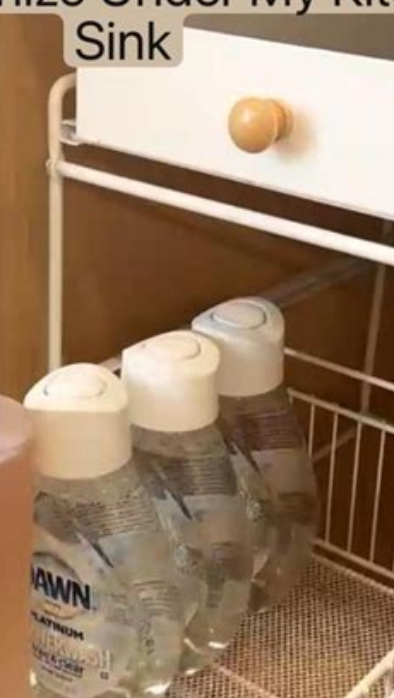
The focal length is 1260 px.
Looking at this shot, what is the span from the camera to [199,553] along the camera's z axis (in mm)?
813

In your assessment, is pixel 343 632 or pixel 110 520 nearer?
pixel 110 520

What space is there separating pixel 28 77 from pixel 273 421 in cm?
29

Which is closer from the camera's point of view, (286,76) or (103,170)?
(286,76)

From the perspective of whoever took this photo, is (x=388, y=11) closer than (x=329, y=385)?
Yes

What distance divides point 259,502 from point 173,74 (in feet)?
0.99

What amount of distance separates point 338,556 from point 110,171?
0.36 metres

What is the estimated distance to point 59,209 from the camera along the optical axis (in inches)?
33.1

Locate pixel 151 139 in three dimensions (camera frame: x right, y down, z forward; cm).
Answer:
(-3, -13, 77)

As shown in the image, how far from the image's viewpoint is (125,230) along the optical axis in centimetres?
94

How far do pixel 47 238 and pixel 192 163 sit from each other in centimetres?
17

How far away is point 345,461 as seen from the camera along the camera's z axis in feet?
3.93

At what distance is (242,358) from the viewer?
0.84 meters

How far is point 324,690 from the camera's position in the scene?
0.85 meters

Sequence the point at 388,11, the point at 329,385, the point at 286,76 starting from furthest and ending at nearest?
the point at 329,385, the point at 388,11, the point at 286,76

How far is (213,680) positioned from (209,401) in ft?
0.67

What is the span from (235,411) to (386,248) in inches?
8.7

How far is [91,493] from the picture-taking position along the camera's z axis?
0.73 metres

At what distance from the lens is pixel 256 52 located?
71cm

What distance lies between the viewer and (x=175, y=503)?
0.79 m

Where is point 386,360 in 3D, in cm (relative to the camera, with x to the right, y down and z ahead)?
(19, 1, 128)

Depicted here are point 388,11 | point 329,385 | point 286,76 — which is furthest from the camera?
point 329,385

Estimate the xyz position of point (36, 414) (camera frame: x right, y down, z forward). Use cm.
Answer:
(-9, 4, 70)
